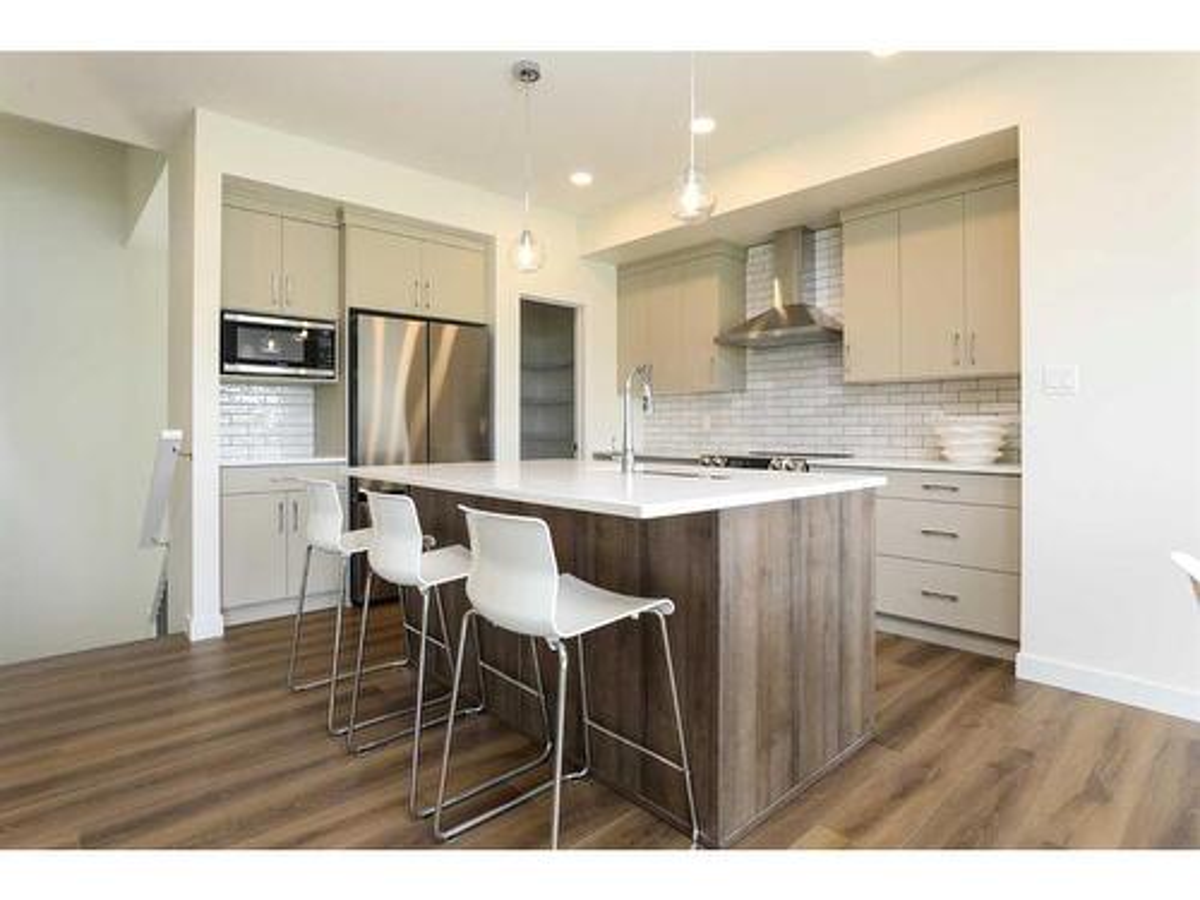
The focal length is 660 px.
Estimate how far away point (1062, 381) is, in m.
2.797
